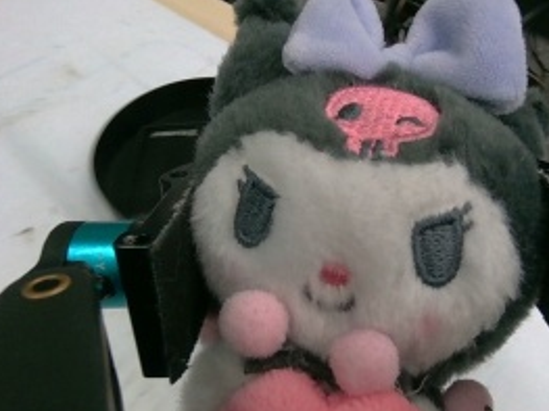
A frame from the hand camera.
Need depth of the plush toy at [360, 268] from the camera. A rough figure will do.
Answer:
Approximately 7 centimeters
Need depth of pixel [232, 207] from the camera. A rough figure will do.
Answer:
Approximately 8 centimeters
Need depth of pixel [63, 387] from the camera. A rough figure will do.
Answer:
Approximately 5 centimeters
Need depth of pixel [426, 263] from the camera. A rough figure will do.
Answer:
Approximately 7 centimeters
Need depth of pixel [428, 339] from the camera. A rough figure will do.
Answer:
Approximately 7 centimeters
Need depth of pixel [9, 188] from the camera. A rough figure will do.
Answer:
Approximately 35 centimeters
